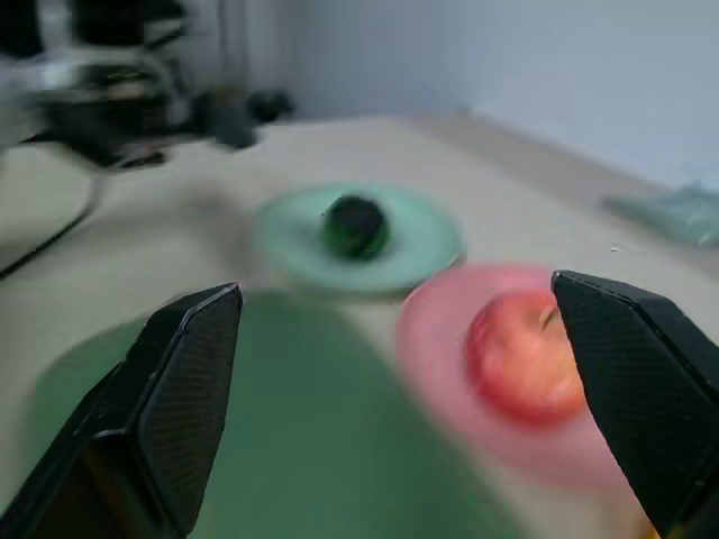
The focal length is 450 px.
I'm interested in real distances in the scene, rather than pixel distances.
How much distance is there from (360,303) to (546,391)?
0.15m

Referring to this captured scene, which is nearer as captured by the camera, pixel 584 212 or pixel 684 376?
pixel 684 376

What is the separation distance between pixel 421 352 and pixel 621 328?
0.23m

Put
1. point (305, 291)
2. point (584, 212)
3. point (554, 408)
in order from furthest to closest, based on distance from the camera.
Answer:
point (584, 212), point (305, 291), point (554, 408)

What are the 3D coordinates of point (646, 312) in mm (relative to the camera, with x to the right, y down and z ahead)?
(48, 7, 72)

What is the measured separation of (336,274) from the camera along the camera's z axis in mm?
374

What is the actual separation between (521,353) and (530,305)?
2.9cm

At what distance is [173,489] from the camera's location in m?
0.06

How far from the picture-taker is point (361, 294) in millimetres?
349

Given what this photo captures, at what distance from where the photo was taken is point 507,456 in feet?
0.77

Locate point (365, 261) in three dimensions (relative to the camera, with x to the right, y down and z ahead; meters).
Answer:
(0.011, -0.007, 0.394)

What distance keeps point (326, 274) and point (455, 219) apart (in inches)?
6.93

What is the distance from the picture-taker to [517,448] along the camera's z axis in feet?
0.80

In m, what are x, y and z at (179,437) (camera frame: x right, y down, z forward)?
(-0.026, 0.025, 0.066)

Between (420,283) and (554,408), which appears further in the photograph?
(420,283)

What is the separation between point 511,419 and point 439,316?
9.5 cm

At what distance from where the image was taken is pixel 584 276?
0.290 feet

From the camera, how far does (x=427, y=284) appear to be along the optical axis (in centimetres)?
34.9

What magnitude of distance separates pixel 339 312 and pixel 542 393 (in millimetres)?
153

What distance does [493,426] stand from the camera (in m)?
0.26

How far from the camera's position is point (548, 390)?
0.773 ft

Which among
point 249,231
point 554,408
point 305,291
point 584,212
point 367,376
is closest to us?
point 554,408

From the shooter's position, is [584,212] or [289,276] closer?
[289,276]
